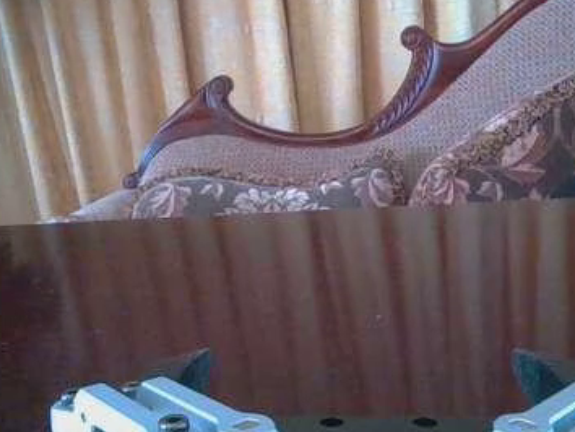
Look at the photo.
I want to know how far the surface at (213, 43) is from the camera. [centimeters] The camera is 236.4 centimeters from the surface at (213, 43).
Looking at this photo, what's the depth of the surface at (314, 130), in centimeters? 237.3 centimeters or so.
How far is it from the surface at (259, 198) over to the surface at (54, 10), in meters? 1.390 meters or so.
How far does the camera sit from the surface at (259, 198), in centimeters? Maybe 160.4 centimeters.
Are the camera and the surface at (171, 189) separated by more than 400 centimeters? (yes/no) no
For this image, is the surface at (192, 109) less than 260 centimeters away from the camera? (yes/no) yes
